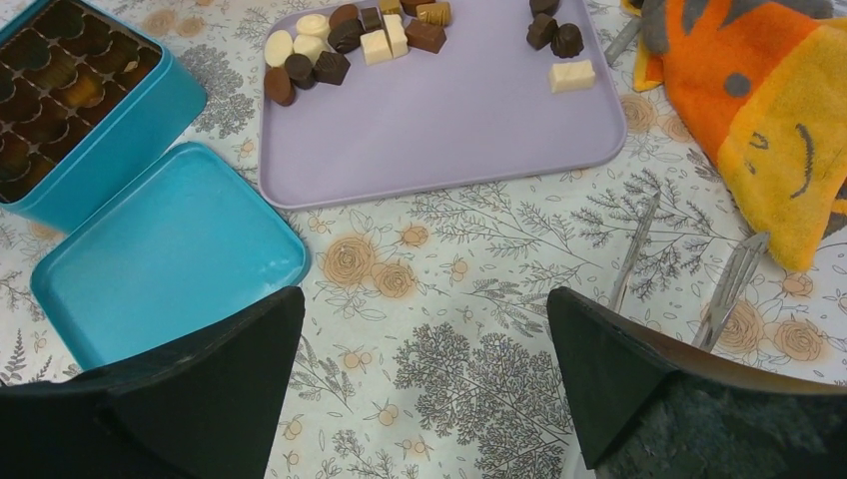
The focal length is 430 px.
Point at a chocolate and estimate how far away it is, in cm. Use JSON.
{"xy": [424, 35], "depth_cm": 39.3}
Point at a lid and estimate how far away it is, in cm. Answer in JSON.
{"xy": [186, 249], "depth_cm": 36.1}
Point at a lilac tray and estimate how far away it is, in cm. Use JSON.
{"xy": [450, 119], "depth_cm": 37.5}
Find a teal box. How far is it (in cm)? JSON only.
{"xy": [131, 130], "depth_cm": 36.8}
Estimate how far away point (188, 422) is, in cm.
7.9
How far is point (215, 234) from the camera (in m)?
0.363
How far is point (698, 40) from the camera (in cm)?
33.7
